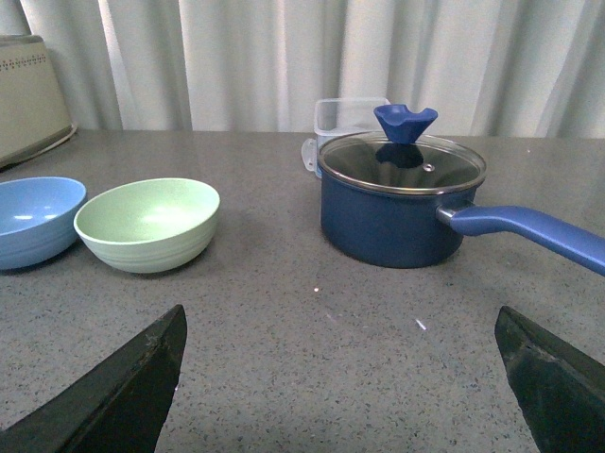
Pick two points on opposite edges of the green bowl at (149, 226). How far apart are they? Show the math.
Actual size ≈ 12.9 cm
Edges: (74, 225), (216, 225)
Apparent size = 216 - 74 = 142 px
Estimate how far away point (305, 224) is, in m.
0.457
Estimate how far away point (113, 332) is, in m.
0.304
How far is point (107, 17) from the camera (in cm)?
68.2
